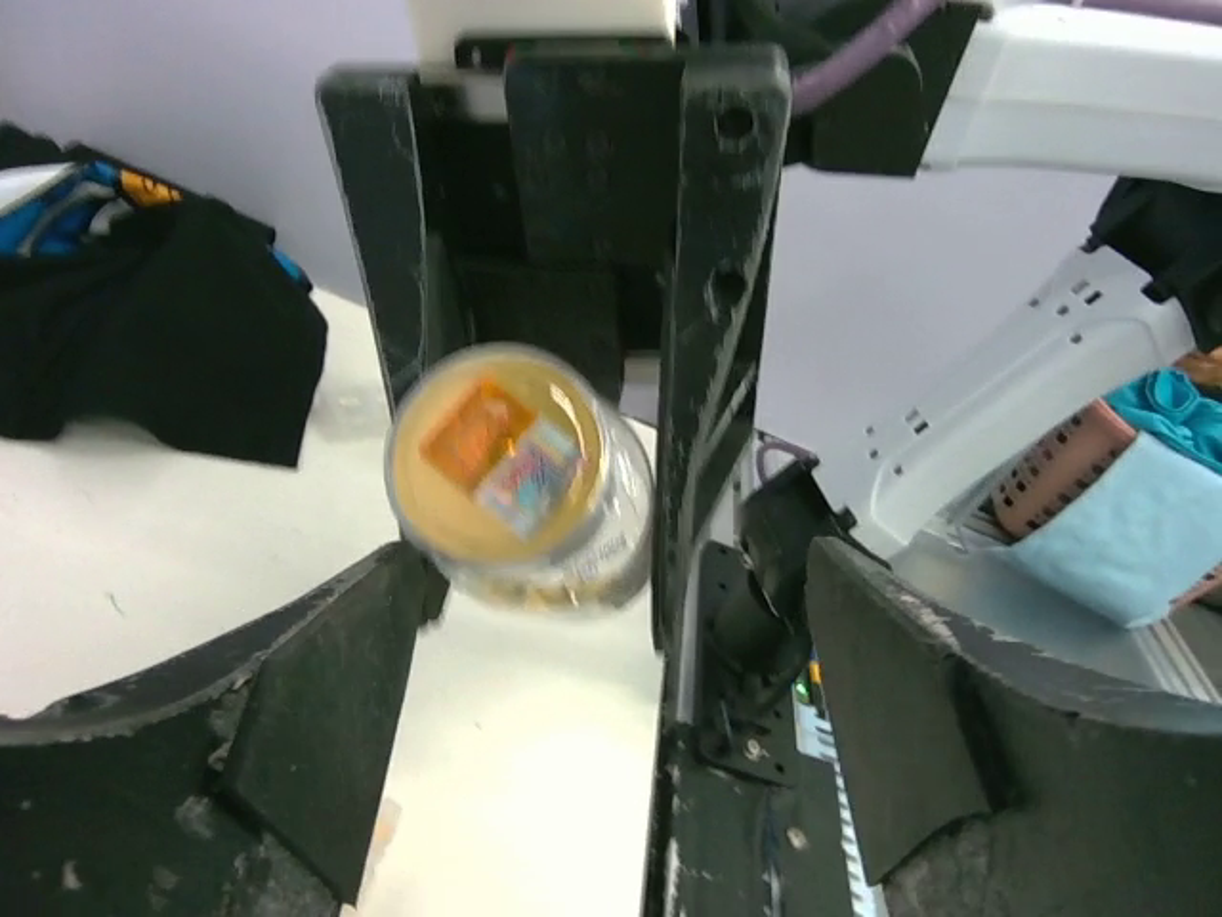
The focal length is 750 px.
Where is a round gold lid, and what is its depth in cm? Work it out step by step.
Position in the image: (493, 449)
Opposite edges: (495, 344), (495, 564)
Size in pixels = 564 - 344 = 220 px
Physical size ≈ 3.8 cm
Depth = focal length · physical size / size in pixels = 750 · 3.8 / 220 = 13.0 cm
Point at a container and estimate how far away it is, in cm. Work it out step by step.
Position in the image: (520, 478)
Opposite edges: (519, 346), (519, 606)
Size in pixels = 606 - 346 = 260 px
Physical size ≈ 4.7 cm
Depth = focal length · physical size / size in pixels = 750 · 4.7 / 260 = 13.6 cm
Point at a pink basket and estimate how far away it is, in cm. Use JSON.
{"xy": [1079, 449], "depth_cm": 72.1}
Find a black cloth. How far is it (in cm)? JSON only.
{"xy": [172, 329], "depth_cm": 46.3}
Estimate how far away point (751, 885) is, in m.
0.40
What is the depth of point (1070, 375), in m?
0.37
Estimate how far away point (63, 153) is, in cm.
59.6
